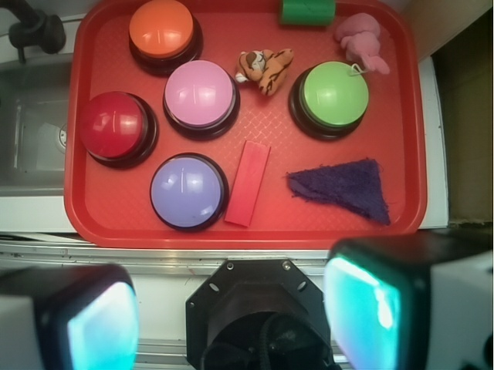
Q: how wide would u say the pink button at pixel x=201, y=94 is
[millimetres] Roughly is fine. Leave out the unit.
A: 77
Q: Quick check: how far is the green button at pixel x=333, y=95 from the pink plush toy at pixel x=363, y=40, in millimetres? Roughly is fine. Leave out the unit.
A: 76
